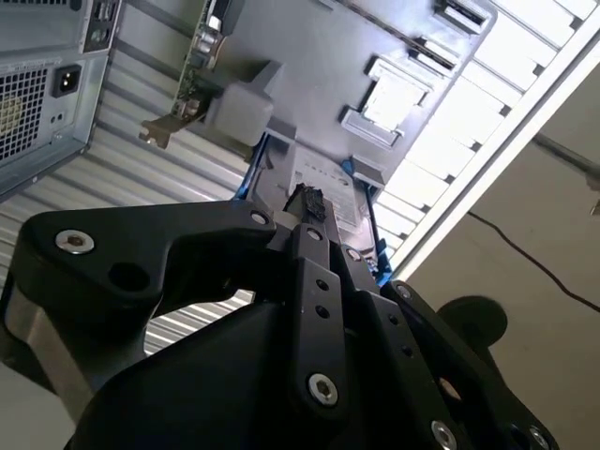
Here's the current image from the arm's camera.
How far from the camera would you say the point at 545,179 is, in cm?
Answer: 127.7 centimetres.
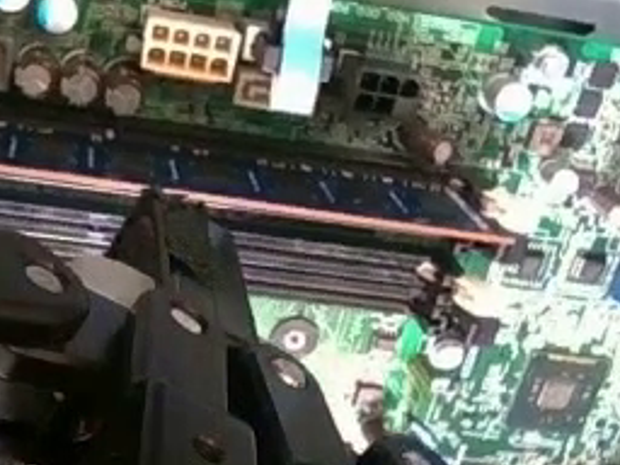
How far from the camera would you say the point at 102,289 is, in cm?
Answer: 12.4 centimetres.
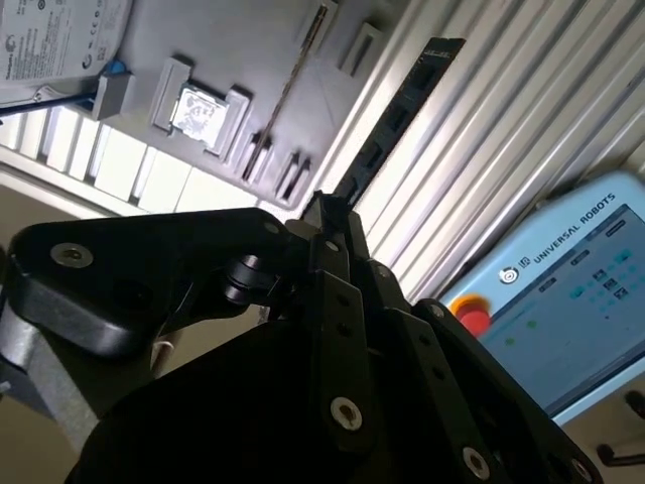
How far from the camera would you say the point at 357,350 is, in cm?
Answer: 7.8 centimetres.
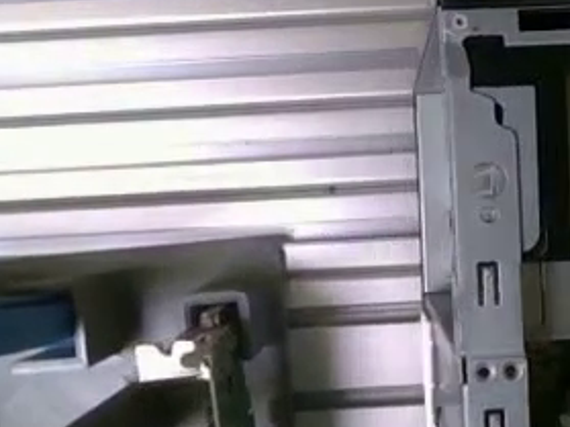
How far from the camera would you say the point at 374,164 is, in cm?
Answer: 37.7 centimetres.
